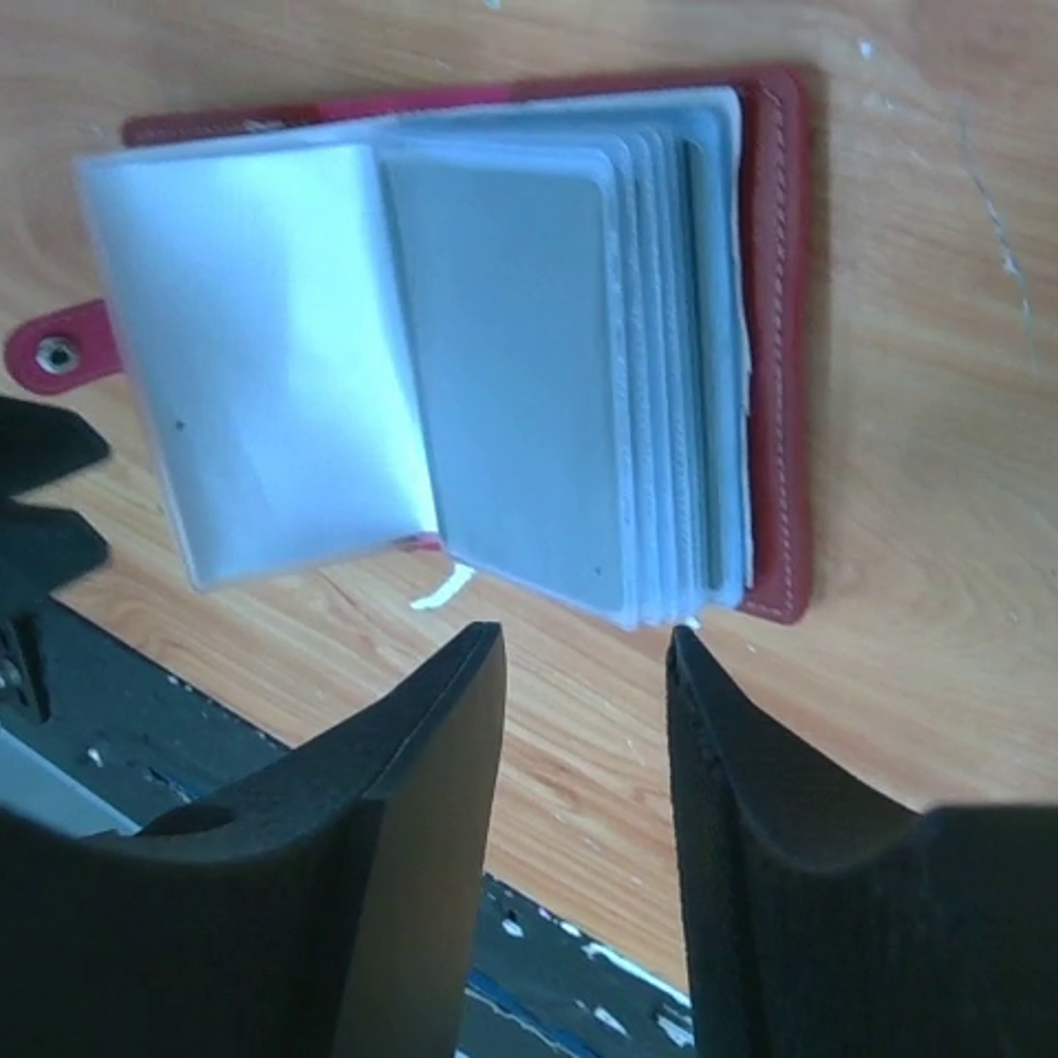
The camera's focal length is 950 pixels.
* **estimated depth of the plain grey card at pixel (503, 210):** 16.6 centimeters
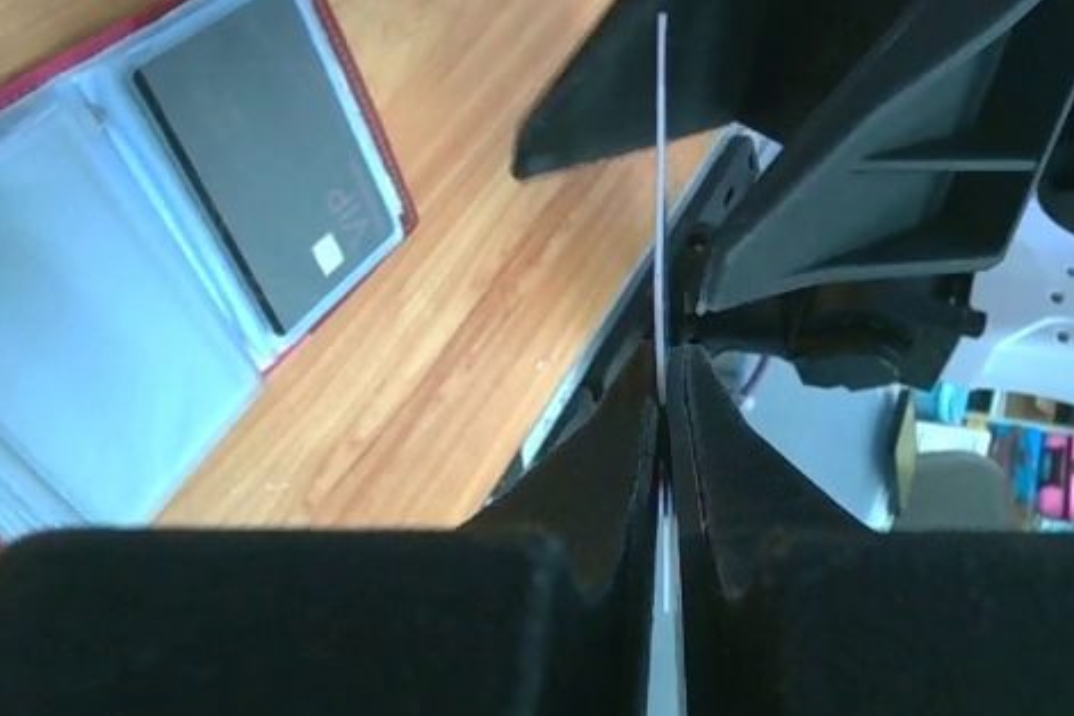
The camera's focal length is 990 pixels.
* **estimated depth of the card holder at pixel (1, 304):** 20.6 centimeters
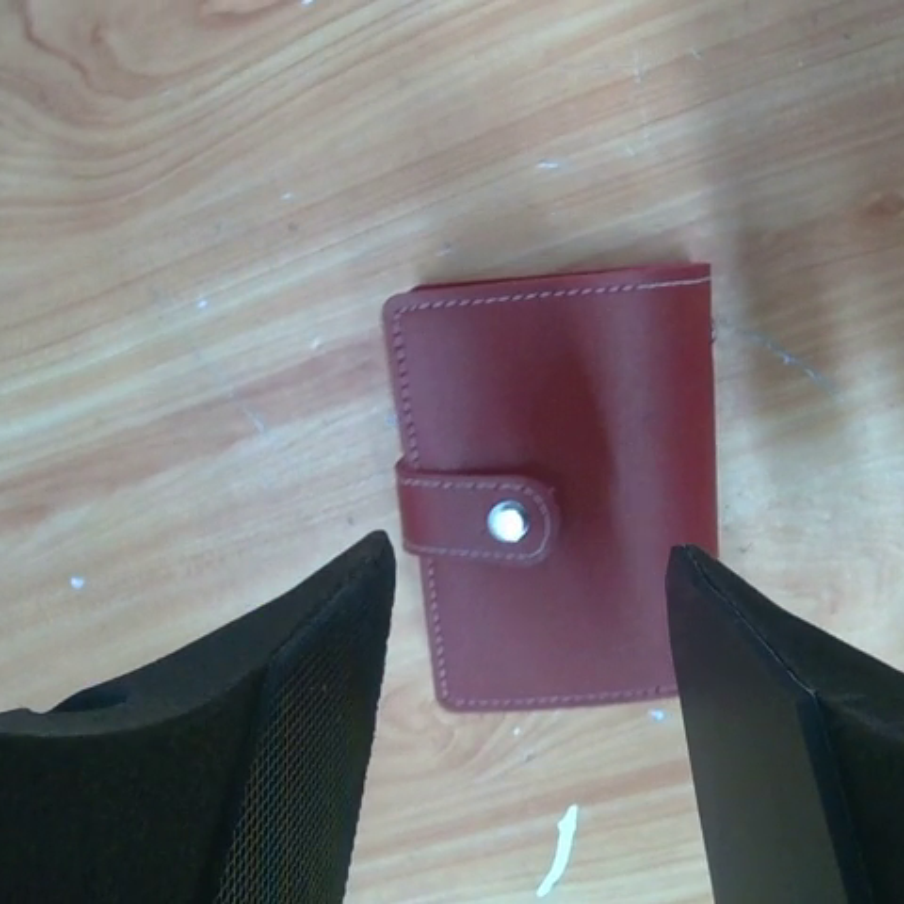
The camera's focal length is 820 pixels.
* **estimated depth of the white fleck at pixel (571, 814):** 24.1 centimeters
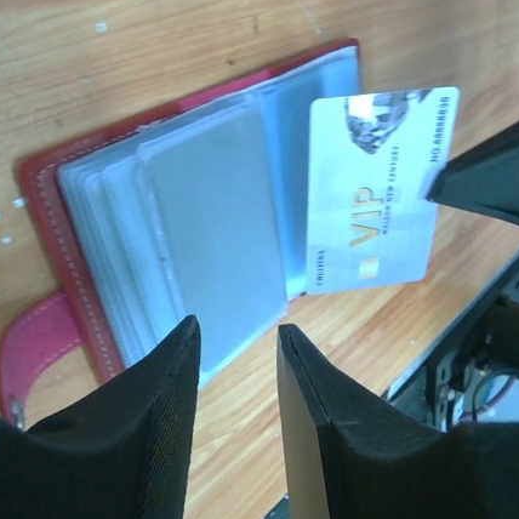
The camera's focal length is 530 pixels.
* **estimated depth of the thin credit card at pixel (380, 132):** 19.0 centimeters
